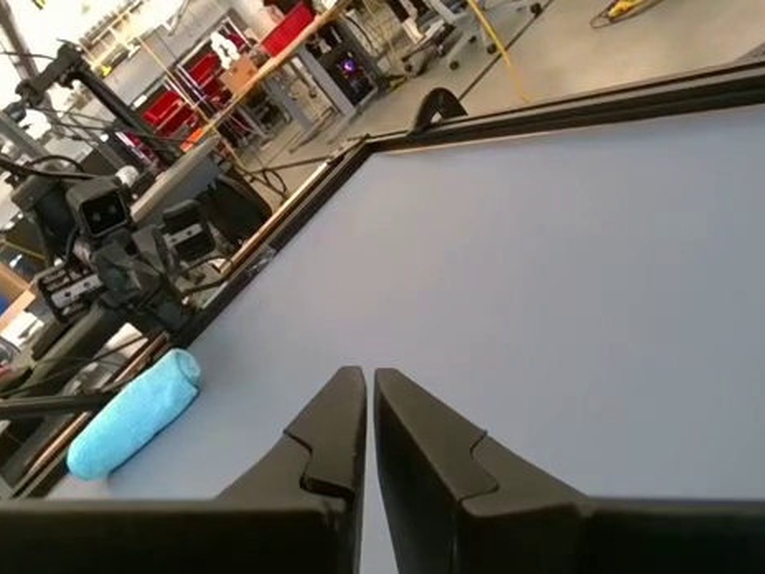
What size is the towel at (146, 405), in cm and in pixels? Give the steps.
Real size ≈ 18.6 cm
Opposite edges: (71, 472), (196, 362)
Apparent size = √((196 - 71)² + (472 - 362)²) = 167 px
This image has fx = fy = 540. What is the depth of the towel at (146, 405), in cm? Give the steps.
Depth = focal length · real size / apparent size = 540 · 18.6 / 167 = 60.1 cm
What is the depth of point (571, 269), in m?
0.34
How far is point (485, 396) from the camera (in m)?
0.31
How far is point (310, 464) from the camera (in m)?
0.07
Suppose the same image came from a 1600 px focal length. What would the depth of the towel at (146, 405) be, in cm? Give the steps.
Depth = focal length · real size / apparent size = 1600 · 18.6 / 167 = 178.2 cm
